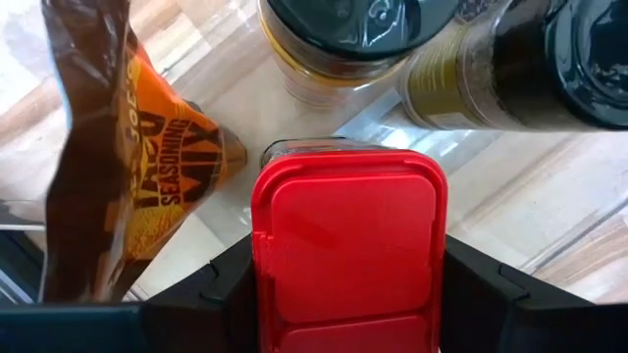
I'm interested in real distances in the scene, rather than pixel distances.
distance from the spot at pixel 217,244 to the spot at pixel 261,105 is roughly eight centimetres
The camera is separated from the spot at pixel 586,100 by seven centimetres.
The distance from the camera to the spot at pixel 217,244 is nineteen centimetres.
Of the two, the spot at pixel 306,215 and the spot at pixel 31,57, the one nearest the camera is the spot at pixel 306,215.
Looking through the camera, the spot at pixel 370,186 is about seven centimetres away.
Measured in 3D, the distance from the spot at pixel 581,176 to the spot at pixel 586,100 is fifteen centimetres.
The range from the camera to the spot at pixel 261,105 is seventeen centimetres.
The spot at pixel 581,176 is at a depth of nineteen centimetres.
